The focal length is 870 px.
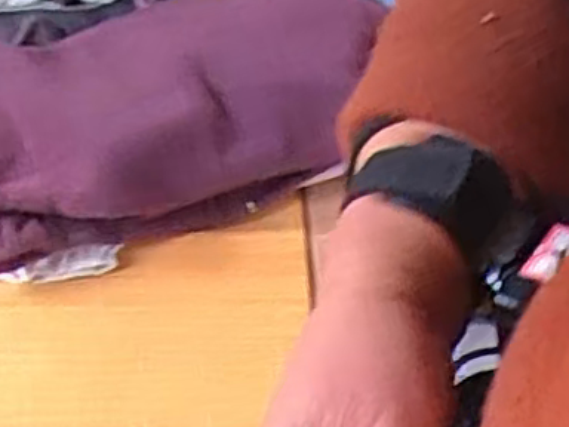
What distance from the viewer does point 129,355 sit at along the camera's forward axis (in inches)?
28.36

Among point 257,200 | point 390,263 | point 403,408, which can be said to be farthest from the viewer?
point 257,200

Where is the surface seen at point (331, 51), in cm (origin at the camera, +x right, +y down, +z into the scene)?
(4.5, -16.0, 86.4)

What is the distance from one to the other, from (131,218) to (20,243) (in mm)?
102

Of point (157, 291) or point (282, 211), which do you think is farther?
point (282, 211)

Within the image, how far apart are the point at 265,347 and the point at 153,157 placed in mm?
207

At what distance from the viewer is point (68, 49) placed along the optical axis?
0.888 m

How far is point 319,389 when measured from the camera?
10.90 inches

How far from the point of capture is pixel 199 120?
81.2cm

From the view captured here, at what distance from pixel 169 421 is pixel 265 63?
0.357 meters

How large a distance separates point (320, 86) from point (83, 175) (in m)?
0.246

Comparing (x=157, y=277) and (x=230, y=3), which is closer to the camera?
(x=157, y=277)

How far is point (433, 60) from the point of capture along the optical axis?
0.344m

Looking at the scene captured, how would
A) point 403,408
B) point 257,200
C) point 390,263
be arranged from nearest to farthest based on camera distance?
point 403,408 → point 390,263 → point 257,200

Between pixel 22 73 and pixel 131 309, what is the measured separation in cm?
27.3

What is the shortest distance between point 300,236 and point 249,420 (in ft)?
0.701

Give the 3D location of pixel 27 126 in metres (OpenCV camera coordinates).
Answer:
(-0.241, -0.082, 0.796)

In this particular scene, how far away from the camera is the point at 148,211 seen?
0.789m

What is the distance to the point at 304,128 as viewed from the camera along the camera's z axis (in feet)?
2.768

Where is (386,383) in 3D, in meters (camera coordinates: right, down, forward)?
(0.032, 0.054, 0.277)

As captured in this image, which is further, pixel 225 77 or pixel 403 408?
pixel 225 77

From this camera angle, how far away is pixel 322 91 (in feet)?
2.804

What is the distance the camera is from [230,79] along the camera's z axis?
32.67 inches
